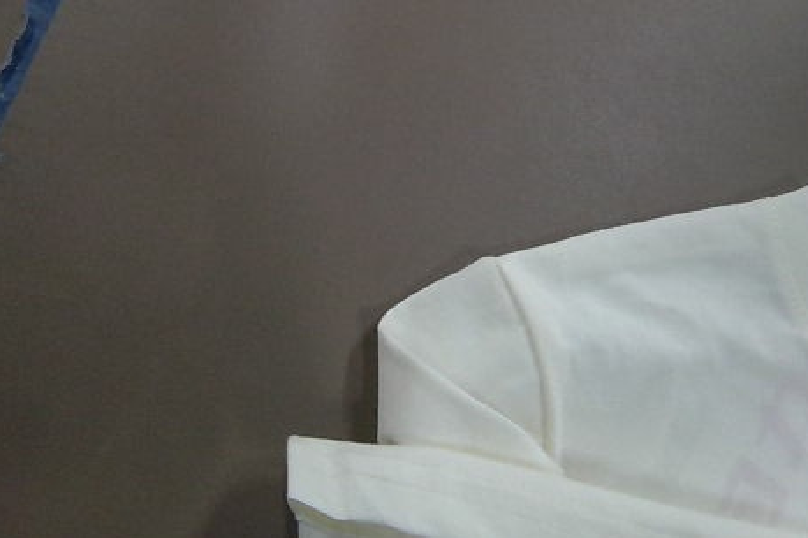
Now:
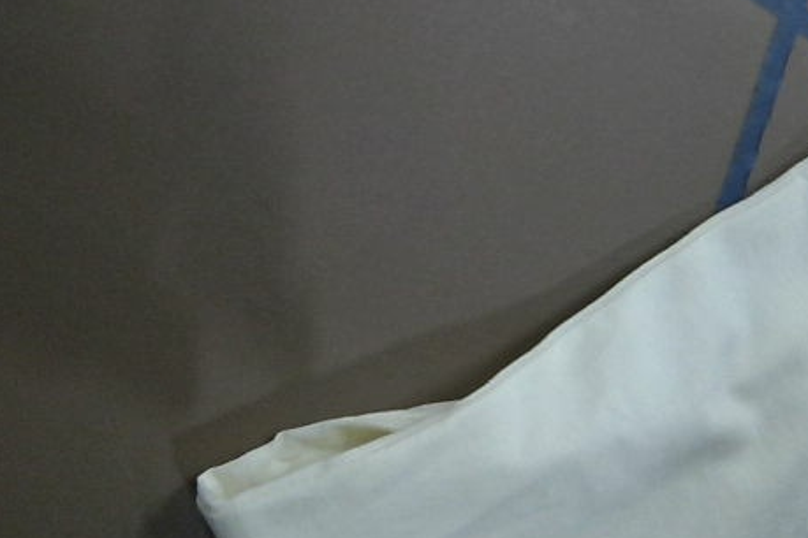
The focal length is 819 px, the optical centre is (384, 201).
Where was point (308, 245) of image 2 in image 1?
out of view
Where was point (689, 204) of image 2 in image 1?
out of view
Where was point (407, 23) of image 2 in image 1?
out of view
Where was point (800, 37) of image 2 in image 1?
out of view
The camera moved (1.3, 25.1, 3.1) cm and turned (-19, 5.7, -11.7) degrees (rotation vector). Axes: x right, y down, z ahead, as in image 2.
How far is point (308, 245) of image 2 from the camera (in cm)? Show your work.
In image 1: out of view, so can't triangulate
Estimated depth ≈ 21.5 cm
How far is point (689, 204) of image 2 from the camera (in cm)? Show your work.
In image 1: out of view, so can't triangulate
Estimated depth ≈ 25.8 cm
